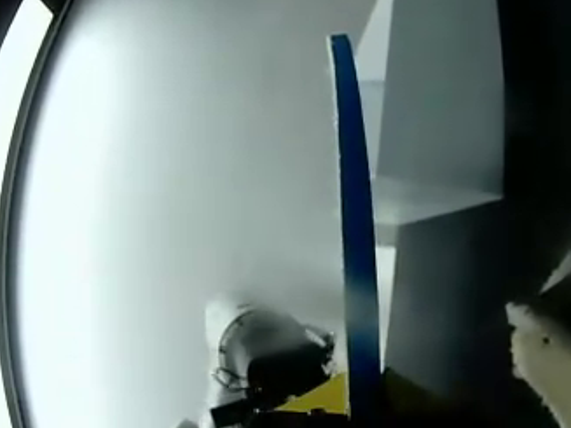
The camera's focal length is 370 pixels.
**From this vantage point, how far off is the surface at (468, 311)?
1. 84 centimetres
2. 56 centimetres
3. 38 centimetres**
3

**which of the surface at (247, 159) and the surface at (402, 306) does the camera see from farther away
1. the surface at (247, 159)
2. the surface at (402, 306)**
1

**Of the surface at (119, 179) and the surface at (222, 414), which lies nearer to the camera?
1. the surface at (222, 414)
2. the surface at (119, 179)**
1

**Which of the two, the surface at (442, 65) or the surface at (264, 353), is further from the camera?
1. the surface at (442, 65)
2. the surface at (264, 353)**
1

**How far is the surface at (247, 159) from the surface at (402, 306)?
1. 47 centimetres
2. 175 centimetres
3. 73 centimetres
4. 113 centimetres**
4

